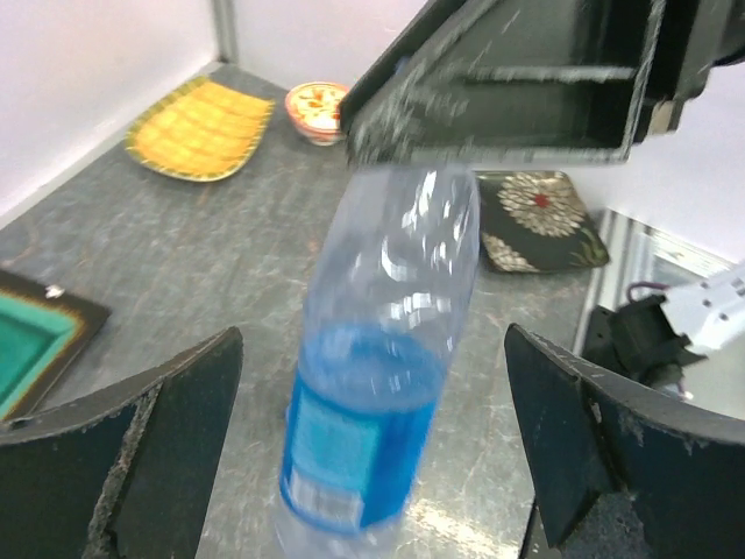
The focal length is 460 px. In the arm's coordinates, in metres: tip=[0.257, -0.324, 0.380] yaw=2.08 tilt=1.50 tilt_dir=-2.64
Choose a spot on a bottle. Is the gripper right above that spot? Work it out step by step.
Bottle: at (391, 285)
Spot straight below the gripper: (374, 338)
Offset right in the picture ≈ 0.004 m
Offset up in the picture ≈ 0.013 m
Picture right, in the arm's axes = (cos(yaw), sin(yaw)) = (cos(2.08), sin(2.08)) = (-0.487, 0.873)
Picture up, in the arm's axes = (-sin(yaw), cos(yaw)) = (-0.873, -0.487)
Move = offset right × picture right + offset up × picture up = 0.004 × (-0.487, 0.873) + 0.013 × (-0.873, -0.487) = (-0.013, -0.003) m
New position = tip + move = (0.257, -0.324) + (-0.013, -0.003) = (0.244, -0.327) m
Length of the move = √((-0.013)² + (-0.003)²) = 0.013 m
Lined up (within 0.02 m)? 0.013 < 0.02, so yes
